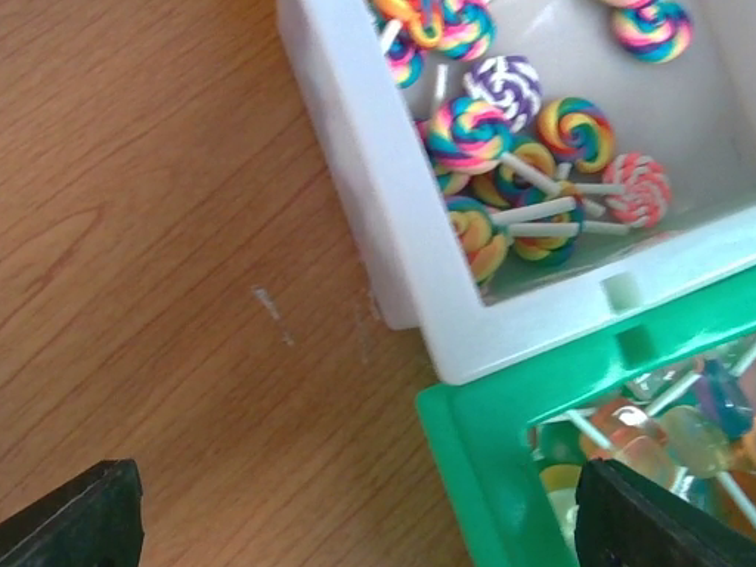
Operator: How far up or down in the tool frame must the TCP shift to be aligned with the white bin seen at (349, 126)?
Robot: up by 55 mm
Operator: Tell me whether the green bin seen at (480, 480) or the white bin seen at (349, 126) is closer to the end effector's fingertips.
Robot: green bin
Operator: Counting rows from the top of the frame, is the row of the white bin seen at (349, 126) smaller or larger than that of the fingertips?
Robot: smaller
